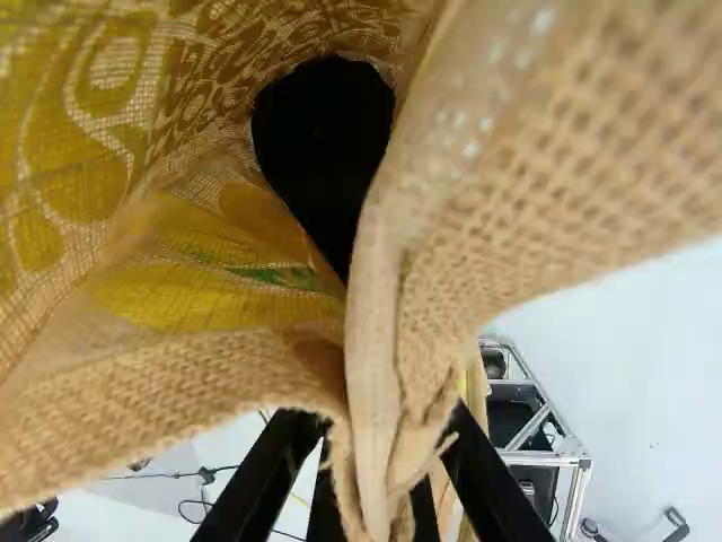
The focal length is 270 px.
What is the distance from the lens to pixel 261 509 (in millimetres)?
90

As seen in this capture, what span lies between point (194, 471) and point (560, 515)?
1844mm

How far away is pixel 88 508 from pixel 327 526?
312.7 centimetres

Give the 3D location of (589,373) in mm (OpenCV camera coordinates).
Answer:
(866, 356, 1074)

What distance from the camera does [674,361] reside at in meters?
1.02

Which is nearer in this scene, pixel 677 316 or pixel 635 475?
pixel 677 316

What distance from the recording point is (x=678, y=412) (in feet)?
3.54

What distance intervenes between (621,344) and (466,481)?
1.31 meters

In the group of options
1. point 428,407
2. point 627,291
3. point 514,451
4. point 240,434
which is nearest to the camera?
point 428,407

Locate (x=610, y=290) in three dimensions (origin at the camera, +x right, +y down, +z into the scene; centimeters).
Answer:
(85.8, 2.5, 96.6)

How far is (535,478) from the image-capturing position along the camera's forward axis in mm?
607

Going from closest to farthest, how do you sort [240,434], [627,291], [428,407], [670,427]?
[428,407] → [627,291] → [670,427] → [240,434]

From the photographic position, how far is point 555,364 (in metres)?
1.08

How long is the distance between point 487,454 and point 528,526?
0.90 inches

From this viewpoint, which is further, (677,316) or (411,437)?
(677,316)

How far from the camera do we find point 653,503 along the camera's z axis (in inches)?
48.08

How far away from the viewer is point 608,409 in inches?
43.79

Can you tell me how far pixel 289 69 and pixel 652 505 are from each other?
82.96 inches

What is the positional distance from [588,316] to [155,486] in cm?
252.1

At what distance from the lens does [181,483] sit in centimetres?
159.5

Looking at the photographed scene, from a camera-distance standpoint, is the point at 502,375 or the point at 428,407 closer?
the point at 428,407

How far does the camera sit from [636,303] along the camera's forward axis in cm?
96.7

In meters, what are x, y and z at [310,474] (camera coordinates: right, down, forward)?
(-0.338, 1.047, 1.478)
